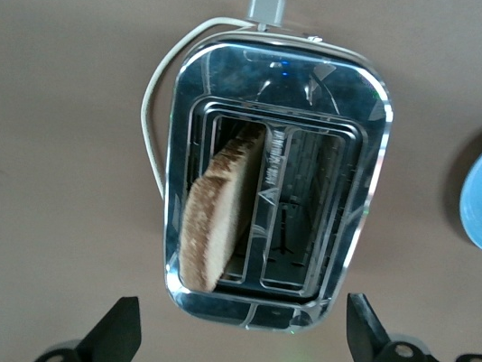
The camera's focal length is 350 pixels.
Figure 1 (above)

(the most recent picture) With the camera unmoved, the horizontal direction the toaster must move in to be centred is left.
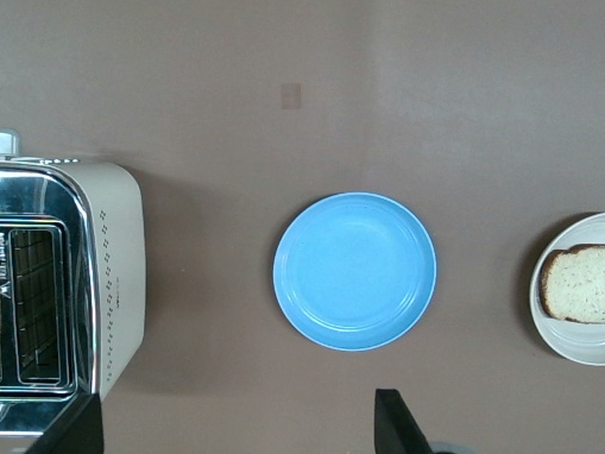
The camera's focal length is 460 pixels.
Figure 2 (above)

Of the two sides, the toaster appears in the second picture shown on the left.
